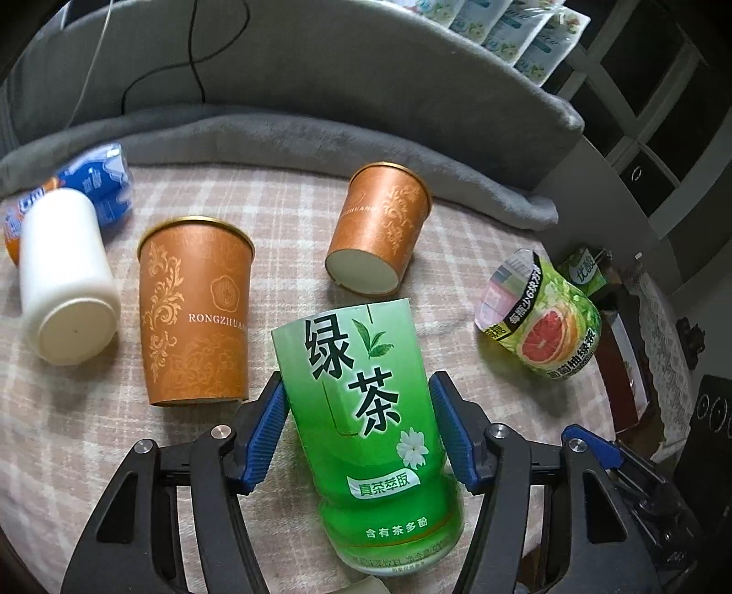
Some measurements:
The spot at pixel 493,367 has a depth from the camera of 218 millimetres.
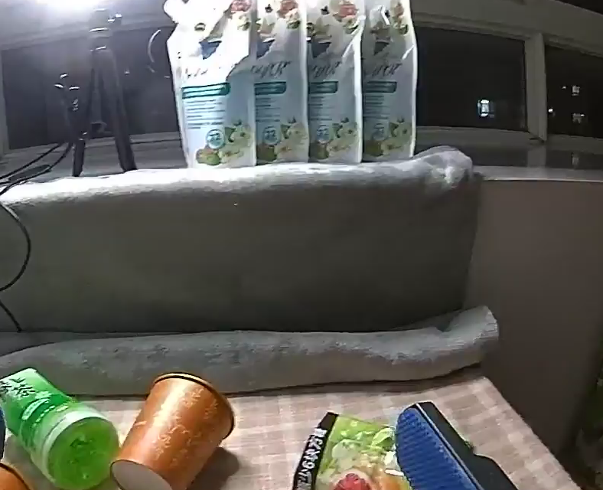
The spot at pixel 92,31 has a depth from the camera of 473 millimetres.
